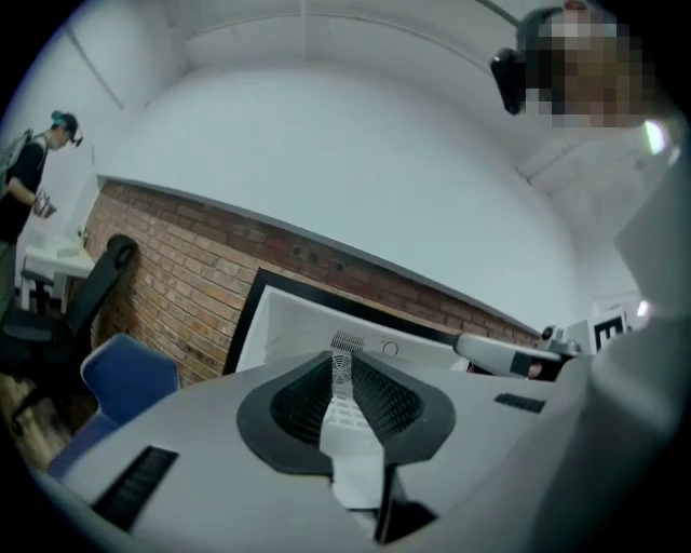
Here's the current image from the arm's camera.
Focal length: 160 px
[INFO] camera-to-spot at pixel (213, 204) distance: 0.561 metres
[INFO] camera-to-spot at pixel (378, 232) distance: 0.577 metres
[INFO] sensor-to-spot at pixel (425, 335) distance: 0.236 metres
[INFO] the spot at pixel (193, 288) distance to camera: 0.557 metres
